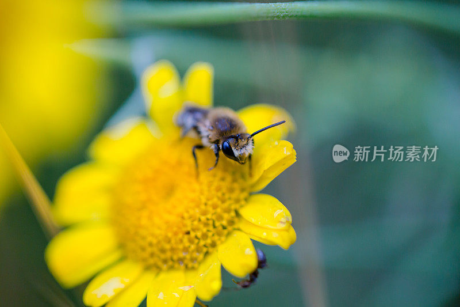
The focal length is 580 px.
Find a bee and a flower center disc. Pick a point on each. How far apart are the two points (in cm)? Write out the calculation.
Bee: at (219, 132), depth ~ 5.3 cm
Flower center disc: at (177, 204), depth ~ 5.5 cm
Difference in the image plane ~ 0.8 cm
Depth difference = 5.5 - 5.3 = 0.2 cm
Total distance = sqrt(difference in the image plane**2 + depth difference**2) = sqrt(0.8**2 + 0.2**2) = 0.8 cm
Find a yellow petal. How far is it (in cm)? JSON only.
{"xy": [81, 253], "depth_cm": 6.1}
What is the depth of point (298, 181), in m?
0.055
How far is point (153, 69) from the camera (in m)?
0.067
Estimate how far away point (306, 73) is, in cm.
6.3
